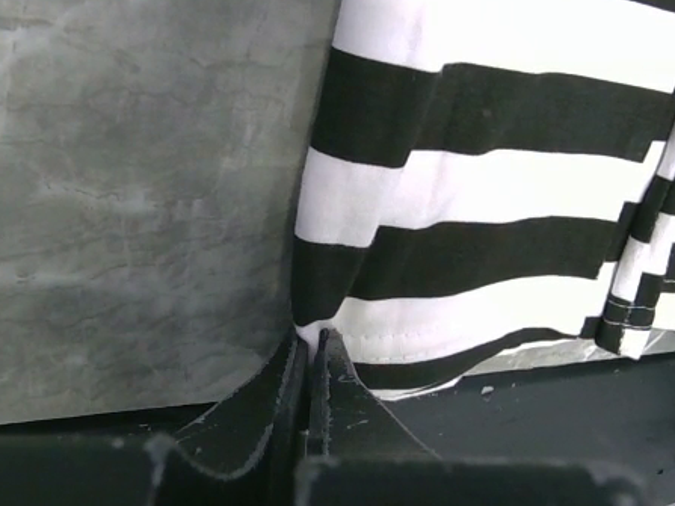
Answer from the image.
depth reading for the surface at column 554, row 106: 15.0 centimetres
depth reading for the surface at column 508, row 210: 15.8 centimetres
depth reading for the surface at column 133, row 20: 9.8 centimetres
